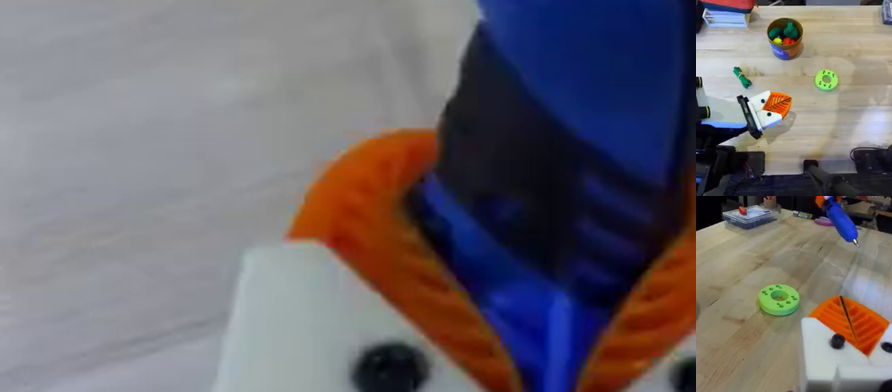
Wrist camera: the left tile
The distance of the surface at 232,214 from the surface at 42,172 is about 0.065 meters.
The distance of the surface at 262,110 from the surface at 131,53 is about 0.048 meters.
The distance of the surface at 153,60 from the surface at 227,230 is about 0.062 meters.
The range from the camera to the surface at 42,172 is 0.360 meters.
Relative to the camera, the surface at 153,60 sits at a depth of 0.352 meters.
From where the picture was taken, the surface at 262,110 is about 0.349 meters away.
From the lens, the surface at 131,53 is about 0.353 meters away.
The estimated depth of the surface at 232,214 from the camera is 0.353 meters.
